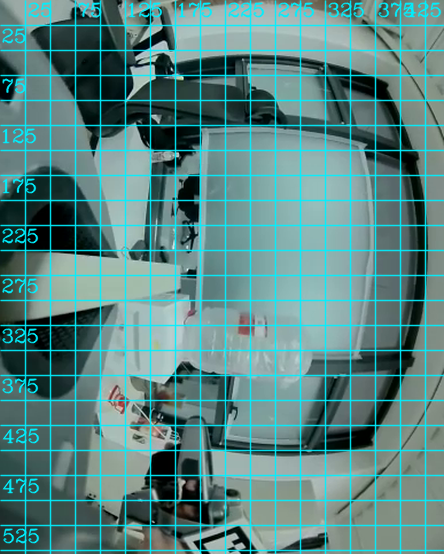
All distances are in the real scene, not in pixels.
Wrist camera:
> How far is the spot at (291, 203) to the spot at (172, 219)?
approx. 88.4 centimetres
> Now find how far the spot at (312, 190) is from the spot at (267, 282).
approx. 70.5 centimetres
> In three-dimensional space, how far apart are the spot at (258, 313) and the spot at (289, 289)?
approx. 54.1 centimetres
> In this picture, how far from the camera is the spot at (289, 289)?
approx. 111.3 centimetres
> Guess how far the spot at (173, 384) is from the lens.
approx. 126.3 centimetres
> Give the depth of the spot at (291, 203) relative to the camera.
approx. 108.6 centimetres
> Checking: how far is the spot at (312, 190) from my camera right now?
approx. 106.2 centimetres
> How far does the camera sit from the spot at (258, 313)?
approx. 66.9 centimetres
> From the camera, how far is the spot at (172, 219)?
approx. 128.4 centimetres
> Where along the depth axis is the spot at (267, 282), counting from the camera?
approx. 113.0 centimetres
